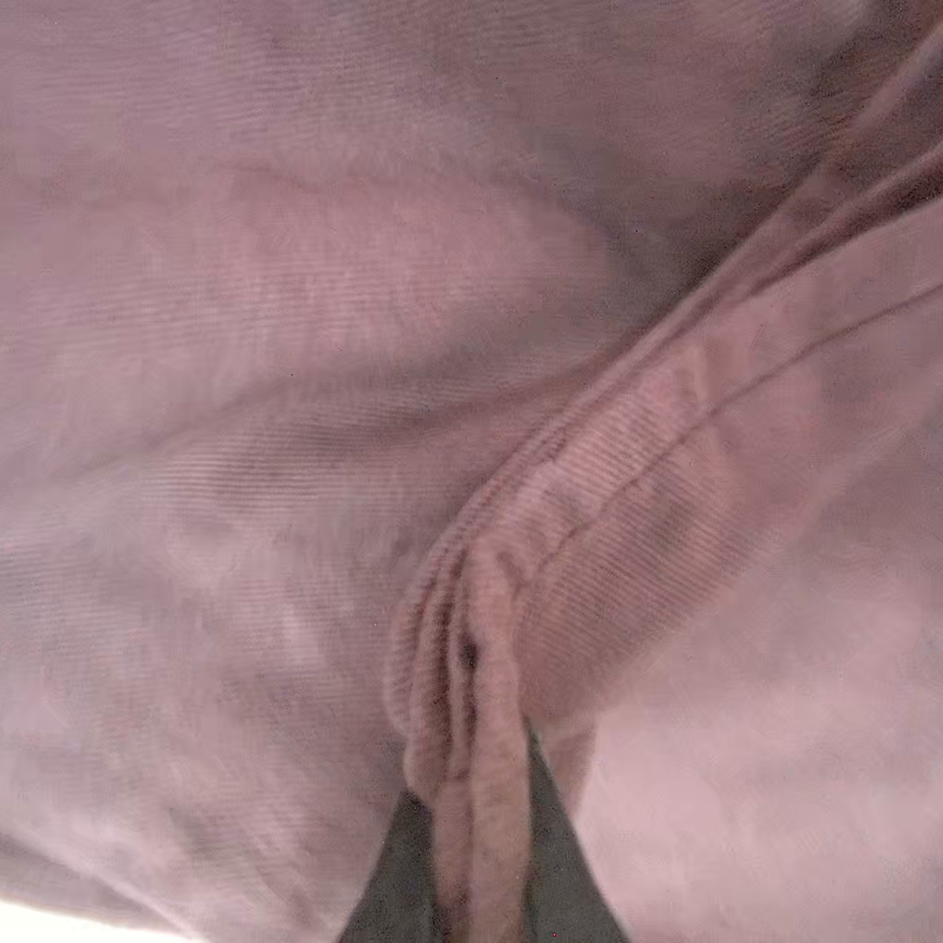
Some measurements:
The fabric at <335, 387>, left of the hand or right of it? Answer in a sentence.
Compared with the jaws, the fabric at <335, 387> is off to the left.
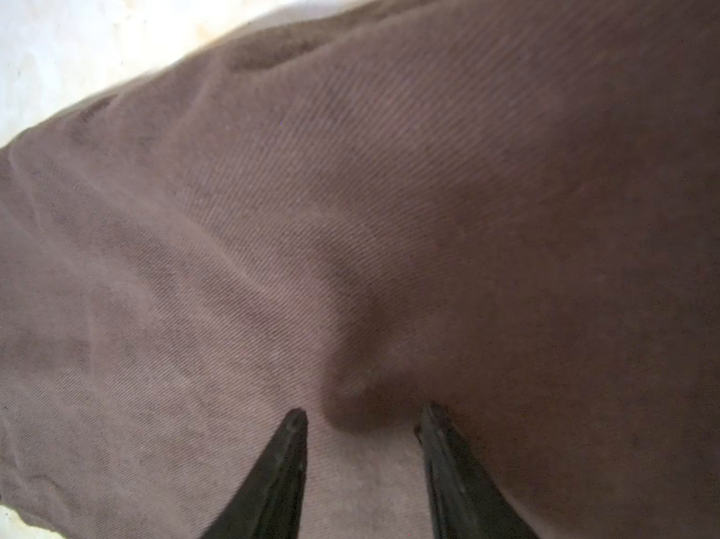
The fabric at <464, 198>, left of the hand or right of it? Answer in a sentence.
Compared with the jaws, the fabric at <464, 198> is off to the right.
